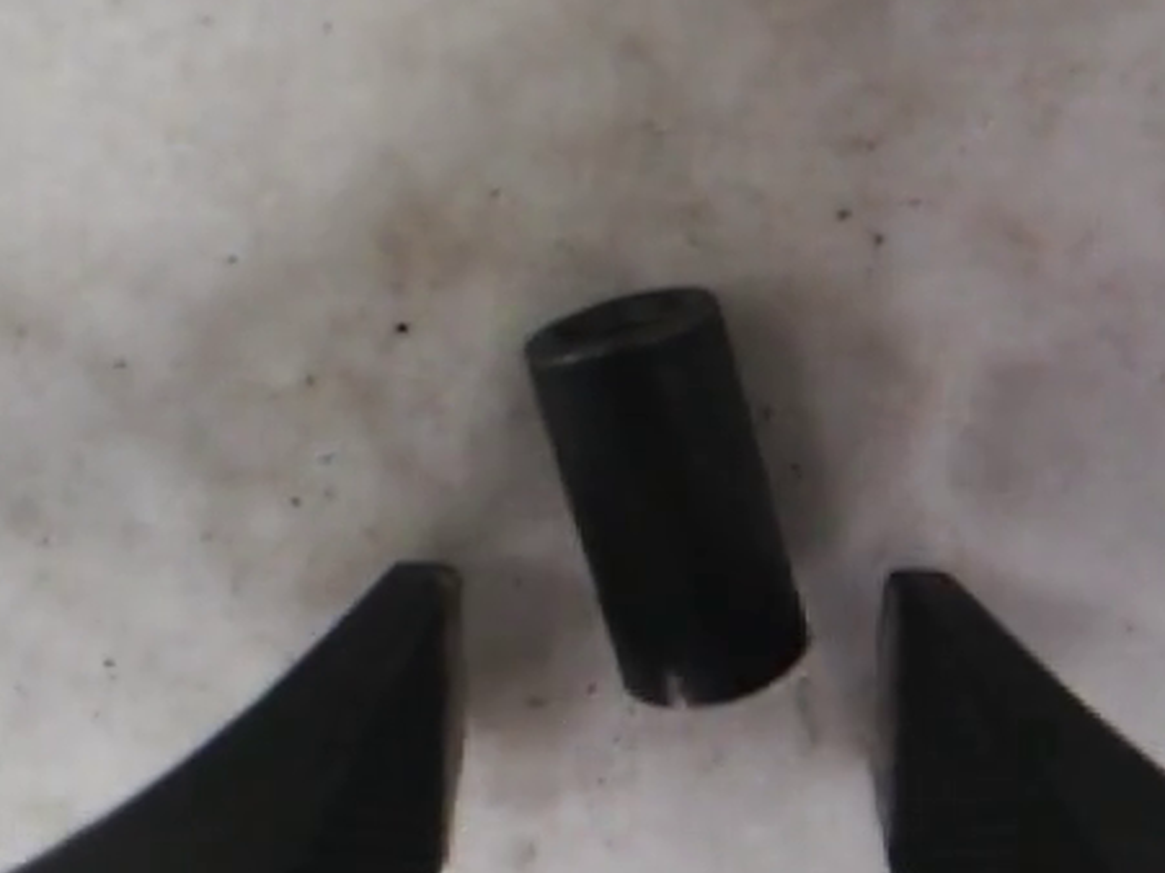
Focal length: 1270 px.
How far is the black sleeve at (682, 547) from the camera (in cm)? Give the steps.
Real size: about 3.6 cm
Endpoints: (614, 301), (725, 702)
Size in pixels = sqrt((725 - 614)^2 + (702 - 301)^2) = 416 px
Distance from the camera = focal length * real size / size in pixels = 1270 * 3.6 / 416 = 11.0 cm
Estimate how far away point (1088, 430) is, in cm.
12.1
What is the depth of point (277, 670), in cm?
12.7
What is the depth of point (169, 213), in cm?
11.7
